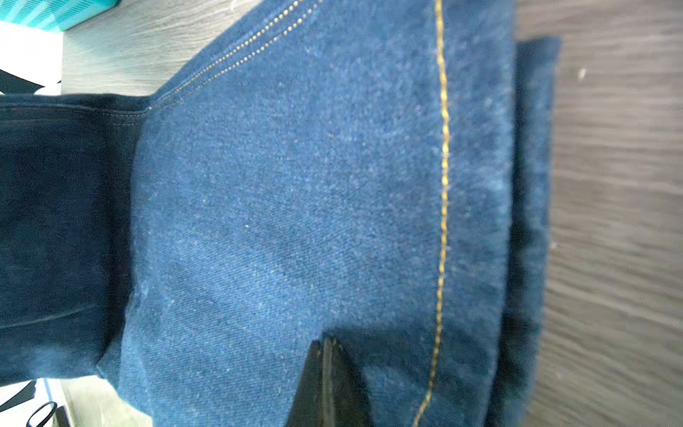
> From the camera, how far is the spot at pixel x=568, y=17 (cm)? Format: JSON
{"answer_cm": 6.0}
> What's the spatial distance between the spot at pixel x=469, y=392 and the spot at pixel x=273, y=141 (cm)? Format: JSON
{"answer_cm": 10.3}
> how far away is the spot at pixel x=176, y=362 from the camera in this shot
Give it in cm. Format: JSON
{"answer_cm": 13.2}
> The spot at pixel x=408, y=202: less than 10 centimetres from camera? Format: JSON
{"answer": true}
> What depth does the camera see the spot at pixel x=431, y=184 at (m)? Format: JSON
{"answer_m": 0.068}
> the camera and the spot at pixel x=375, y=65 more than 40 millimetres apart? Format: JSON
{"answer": true}
